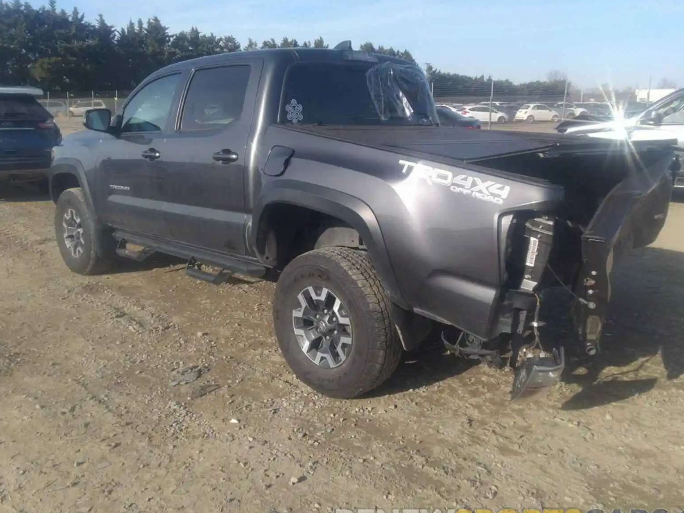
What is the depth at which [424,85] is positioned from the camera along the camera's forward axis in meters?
5.02

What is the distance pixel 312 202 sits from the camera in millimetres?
3513

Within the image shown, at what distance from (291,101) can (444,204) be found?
5.07 feet

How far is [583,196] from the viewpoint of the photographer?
3.79m

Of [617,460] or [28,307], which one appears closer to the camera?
[617,460]

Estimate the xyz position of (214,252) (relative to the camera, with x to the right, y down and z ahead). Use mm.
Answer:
(-902, -27, 4529)

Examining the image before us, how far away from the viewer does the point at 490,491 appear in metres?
2.78

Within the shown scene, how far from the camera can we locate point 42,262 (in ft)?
21.3

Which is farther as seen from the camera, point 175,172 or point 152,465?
point 175,172

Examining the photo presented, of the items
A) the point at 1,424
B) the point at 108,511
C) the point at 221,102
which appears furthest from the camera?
the point at 221,102

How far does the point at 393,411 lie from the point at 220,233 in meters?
1.69

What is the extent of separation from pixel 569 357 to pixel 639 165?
1.26m

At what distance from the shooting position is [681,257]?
636 centimetres

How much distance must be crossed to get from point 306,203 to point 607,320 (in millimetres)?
2486

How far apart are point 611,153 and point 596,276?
1102 mm

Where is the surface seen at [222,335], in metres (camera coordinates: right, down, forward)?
(-0.84, 0.56, 4.55)

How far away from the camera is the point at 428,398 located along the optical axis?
3.59 m

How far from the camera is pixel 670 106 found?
9748 millimetres

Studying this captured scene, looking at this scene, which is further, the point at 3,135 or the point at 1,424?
the point at 3,135

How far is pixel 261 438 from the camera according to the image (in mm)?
3215

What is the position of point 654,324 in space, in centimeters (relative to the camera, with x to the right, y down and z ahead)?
(223, 48, 457)

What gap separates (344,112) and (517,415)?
224 cm

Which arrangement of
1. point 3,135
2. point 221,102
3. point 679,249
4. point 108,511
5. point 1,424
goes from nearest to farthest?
point 108,511
point 1,424
point 221,102
point 679,249
point 3,135
